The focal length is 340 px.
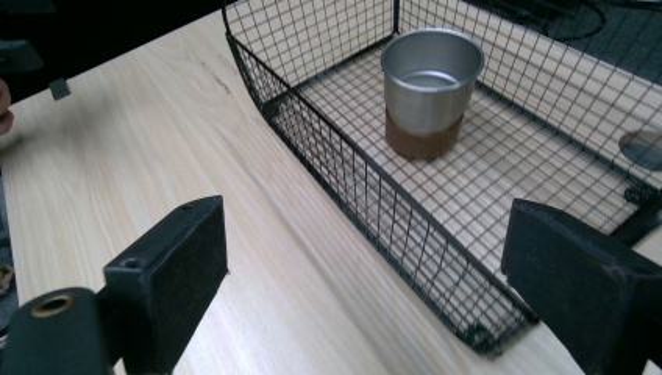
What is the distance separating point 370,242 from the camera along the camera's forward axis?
282 millimetres

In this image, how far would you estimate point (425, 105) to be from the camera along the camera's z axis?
25.6cm

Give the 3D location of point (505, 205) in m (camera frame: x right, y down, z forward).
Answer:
(0.147, 0.015, 0.284)

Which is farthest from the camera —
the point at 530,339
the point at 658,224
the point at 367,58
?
the point at 367,58

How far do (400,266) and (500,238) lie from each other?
8.4 cm

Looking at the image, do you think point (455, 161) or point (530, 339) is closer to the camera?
point (530, 339)

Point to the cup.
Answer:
(430, 89)

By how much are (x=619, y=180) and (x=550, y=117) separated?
81 millimetres

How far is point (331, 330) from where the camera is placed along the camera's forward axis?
0.814ft

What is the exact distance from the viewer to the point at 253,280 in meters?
0.277

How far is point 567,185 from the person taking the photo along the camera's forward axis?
11.37 inches

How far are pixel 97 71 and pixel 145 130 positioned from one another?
0.175m

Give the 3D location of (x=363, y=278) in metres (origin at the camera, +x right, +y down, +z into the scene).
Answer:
(0.025, 0.072, 0.266)

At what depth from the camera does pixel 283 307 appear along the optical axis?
0.262m

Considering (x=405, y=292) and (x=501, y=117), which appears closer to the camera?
(x=405, y=292)

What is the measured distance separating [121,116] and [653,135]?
1.847 ft

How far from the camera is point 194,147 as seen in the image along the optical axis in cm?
37.2

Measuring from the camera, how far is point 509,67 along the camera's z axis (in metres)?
0.346
